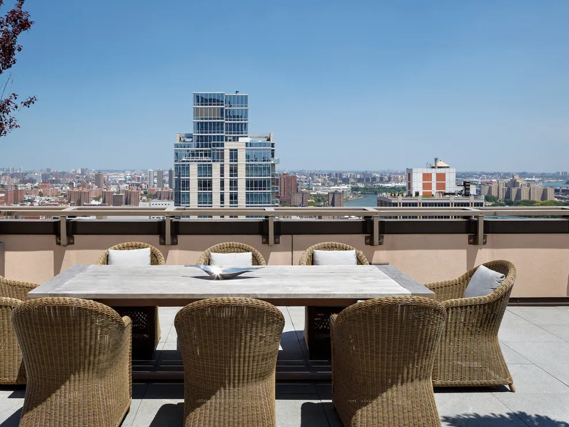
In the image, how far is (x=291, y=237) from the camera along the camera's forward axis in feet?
17.6

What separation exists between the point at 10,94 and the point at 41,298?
315cm

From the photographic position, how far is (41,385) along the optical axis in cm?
239

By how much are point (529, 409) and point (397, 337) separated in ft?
3.94

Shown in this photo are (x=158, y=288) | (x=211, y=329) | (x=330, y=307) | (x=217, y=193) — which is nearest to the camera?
(x=211, y=329)

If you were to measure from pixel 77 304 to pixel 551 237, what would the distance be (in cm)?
503

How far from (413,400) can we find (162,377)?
1639mm

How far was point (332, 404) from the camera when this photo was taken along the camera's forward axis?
3.10 meters

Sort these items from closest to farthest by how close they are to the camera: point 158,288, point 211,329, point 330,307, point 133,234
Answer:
point 211,329 < point 158,288 < point 330,307 < point 133,234

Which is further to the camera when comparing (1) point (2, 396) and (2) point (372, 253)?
(2) point (372, 253)

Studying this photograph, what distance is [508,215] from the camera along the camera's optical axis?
18.1 ft

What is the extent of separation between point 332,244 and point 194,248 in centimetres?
162

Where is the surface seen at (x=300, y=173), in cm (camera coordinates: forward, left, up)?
(3469, -110, 283)

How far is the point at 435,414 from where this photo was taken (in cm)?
259

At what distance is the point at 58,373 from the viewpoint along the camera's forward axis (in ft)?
7.79

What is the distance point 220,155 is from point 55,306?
25335mm

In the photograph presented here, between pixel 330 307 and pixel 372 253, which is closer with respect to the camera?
pixel 330 307

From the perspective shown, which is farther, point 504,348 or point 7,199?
point 7,199

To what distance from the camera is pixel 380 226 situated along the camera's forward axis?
541 cm

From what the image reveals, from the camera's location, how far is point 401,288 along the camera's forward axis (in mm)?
3179

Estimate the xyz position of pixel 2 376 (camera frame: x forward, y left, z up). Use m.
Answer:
(3.13, 1.84, -1.06)

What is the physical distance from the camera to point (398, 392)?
101 inches

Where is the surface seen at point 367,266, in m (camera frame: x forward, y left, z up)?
(3.97, -0.64, -0.41)
